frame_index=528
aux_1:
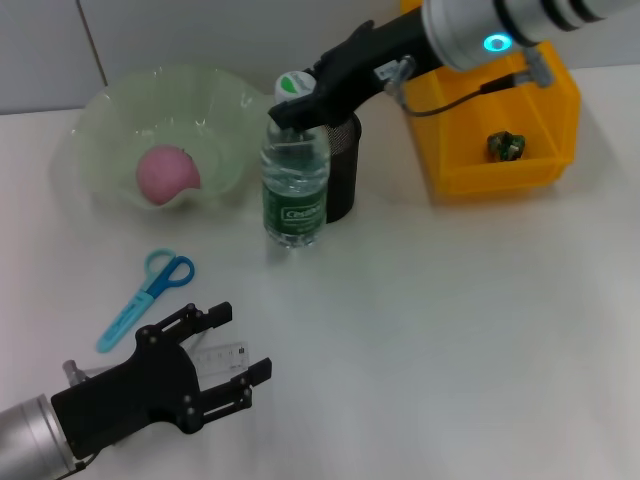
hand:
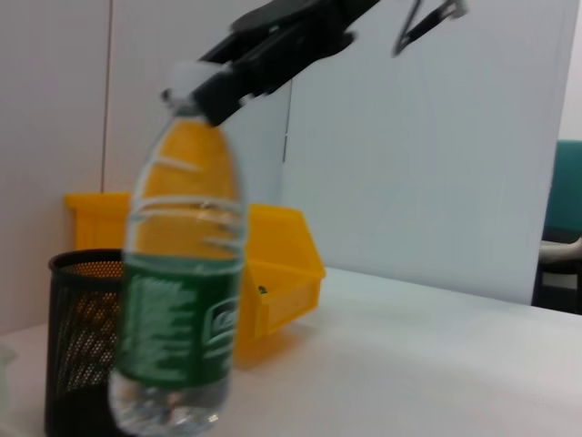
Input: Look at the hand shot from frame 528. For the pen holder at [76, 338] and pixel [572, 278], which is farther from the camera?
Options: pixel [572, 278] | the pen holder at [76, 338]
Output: pixel [572, 278]
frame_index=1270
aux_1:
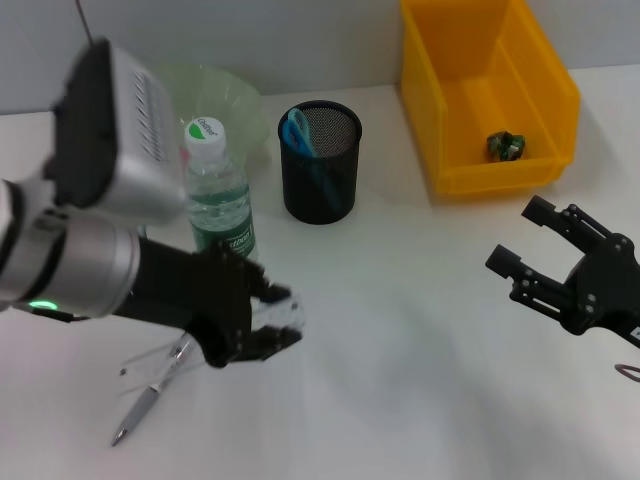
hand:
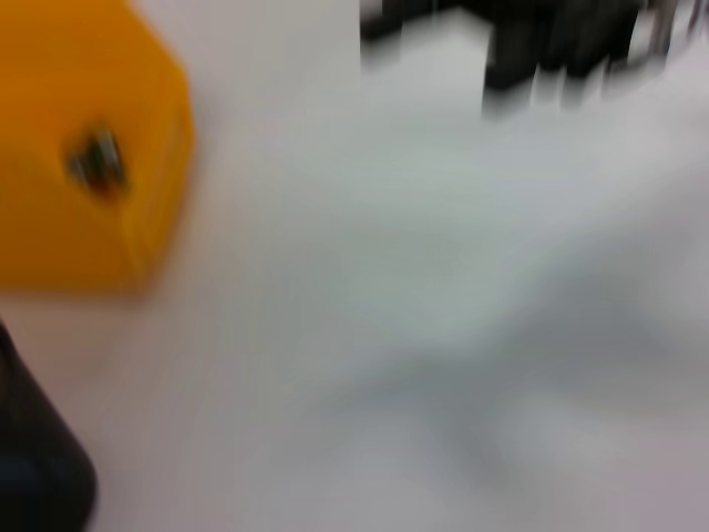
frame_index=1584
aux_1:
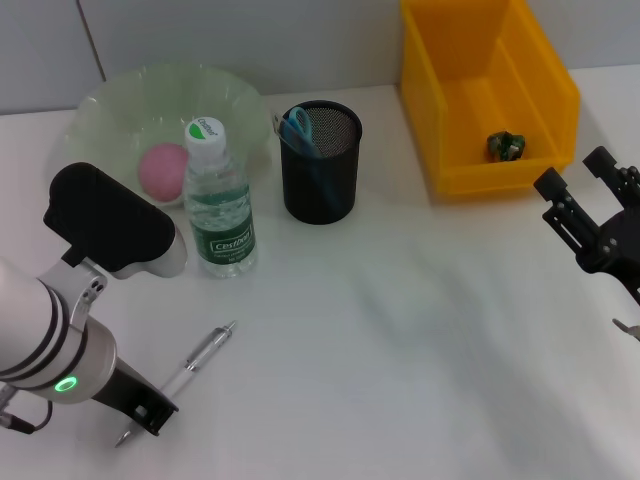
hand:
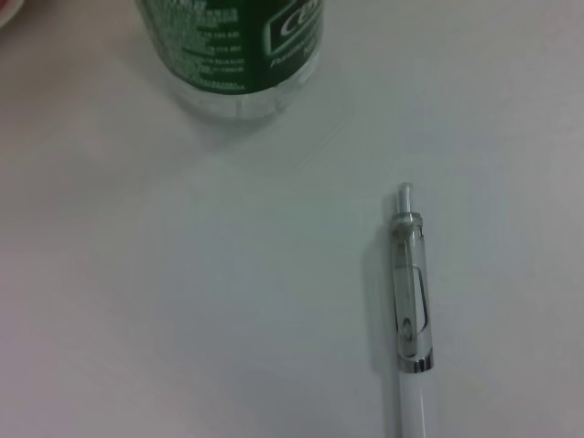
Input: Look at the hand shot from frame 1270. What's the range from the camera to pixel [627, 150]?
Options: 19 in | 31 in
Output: 19 in
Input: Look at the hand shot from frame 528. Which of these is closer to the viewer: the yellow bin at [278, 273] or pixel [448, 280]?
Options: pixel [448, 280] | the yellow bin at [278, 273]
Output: the yellow bin at [278, 273]
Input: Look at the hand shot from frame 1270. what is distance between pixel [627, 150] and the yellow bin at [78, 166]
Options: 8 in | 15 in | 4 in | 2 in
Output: 15 in
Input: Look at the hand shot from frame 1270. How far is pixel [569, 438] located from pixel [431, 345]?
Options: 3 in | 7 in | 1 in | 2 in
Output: 3 in
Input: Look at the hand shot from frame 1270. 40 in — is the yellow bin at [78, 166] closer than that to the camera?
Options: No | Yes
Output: Yes
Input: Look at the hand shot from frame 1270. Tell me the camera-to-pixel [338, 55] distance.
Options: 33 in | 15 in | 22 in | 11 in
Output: 22 in
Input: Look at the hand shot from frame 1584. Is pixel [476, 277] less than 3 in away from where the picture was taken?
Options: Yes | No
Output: No
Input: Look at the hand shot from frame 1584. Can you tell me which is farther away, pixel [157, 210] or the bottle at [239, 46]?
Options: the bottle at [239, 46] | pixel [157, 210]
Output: pixel [157, 210]
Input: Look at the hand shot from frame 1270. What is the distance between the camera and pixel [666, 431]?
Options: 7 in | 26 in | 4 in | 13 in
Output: 13 in
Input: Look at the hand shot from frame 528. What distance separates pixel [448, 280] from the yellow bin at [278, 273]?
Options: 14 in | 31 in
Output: 14 in
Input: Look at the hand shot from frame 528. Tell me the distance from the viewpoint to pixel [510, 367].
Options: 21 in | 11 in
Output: 21 in
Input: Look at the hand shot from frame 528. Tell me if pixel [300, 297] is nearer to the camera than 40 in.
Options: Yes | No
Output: Yes
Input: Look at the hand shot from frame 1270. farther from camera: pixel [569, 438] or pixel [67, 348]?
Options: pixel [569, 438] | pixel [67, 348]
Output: pixel [67, 348]
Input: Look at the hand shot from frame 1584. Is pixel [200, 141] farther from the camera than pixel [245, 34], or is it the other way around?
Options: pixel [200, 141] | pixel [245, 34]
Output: pixel [200, 141]
